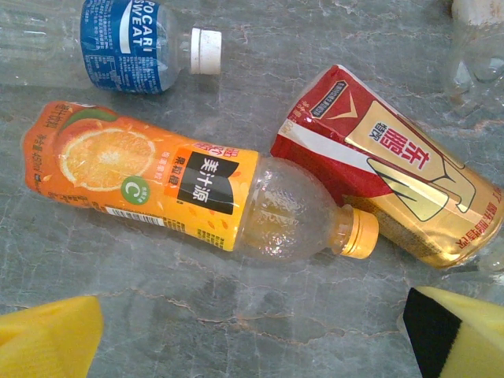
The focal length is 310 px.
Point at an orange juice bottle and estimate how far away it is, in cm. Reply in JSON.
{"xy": [233, 198], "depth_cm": 16.4}
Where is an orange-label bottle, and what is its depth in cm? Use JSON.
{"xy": [98, 159], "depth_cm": 16.4}
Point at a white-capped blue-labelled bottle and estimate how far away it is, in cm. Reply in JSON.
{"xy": [114, 45], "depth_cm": 19.6}
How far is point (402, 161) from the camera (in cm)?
17.7
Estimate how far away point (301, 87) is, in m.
0.27
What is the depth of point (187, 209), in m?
0.17
